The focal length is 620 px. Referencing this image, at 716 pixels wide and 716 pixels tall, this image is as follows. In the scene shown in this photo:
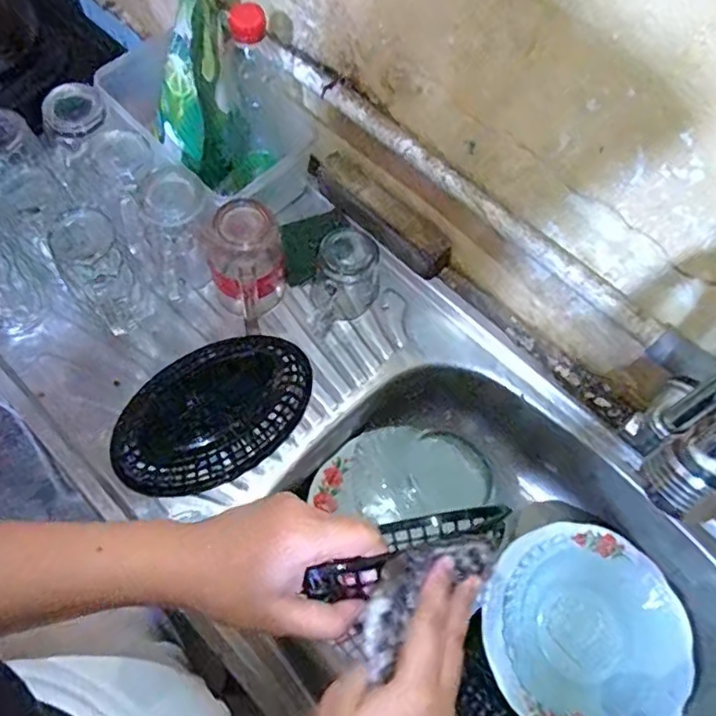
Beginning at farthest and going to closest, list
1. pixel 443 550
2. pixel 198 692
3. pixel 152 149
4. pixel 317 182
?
pixel 317 182 → pixel 152 149 → pixel 198 692 → pixel 443 550

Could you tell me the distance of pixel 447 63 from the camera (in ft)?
1.741

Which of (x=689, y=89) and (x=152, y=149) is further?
(x=152, y=149)

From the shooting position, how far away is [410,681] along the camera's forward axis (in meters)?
0.328

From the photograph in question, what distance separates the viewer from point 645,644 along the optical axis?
26.41 inches

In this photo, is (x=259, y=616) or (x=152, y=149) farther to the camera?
(x=152, y=149)

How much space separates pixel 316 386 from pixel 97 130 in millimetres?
364

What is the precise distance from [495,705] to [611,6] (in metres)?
0.638

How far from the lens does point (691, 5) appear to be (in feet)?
1.246

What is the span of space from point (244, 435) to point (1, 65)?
66.9 cm

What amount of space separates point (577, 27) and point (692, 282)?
216 mm

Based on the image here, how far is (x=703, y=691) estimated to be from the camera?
24.73 inches

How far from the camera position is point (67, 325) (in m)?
0.666

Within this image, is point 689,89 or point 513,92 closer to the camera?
point 689,89

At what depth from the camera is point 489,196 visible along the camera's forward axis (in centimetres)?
58.8

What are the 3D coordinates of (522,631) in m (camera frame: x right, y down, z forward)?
(0.165, 0.279, 0.657)

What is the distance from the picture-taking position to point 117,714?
1.215ft

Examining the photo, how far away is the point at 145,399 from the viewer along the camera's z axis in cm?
60.2

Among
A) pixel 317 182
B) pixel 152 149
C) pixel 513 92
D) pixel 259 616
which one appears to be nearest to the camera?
pixel 259 616

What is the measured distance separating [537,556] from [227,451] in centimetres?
34.8

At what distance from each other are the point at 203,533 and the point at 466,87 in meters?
0.423

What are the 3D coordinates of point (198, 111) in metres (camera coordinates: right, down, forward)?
(-0.166, -0.254, 0.614)

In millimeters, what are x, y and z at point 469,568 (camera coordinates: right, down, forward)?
(68, 133, 403)
